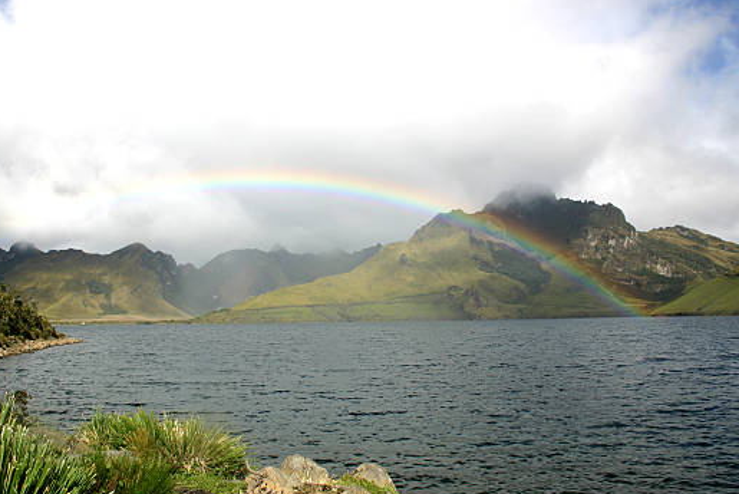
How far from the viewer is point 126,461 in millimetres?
10625

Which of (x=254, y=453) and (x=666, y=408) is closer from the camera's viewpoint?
(x=254, y=453)

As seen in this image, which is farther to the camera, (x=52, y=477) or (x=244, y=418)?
(x=244, y=418)

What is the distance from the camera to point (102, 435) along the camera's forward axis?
18.1 m

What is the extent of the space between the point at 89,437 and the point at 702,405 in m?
50.1

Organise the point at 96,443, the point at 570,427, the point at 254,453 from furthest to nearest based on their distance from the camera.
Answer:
the point at 570,427 > the point at 254,453 > the point at 96,443

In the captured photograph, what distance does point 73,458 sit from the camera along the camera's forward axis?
8515 mm

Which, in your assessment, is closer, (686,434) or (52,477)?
(52,477)

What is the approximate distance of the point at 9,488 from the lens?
6004mm

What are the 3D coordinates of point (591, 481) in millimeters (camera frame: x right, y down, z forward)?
(11730, 12475, 25874)

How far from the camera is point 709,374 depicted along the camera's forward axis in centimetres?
6644

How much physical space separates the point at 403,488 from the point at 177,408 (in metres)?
28.4

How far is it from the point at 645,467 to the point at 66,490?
101 ft

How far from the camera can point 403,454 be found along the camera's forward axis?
100ft

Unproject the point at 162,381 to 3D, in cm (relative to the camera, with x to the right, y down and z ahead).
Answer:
(-2848, 1862, 6535)

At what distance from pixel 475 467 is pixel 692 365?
65.4 metres

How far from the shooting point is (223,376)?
70412 millimetres

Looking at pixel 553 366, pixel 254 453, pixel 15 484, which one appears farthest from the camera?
pixel 553 366

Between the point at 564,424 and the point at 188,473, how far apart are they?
32.1m

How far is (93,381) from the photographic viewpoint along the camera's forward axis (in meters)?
64.2

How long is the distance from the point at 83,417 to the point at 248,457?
20.3m

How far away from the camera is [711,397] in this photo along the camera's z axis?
49.8 metres

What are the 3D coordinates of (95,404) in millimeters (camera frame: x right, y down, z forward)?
(-27499, 15860, 47300)
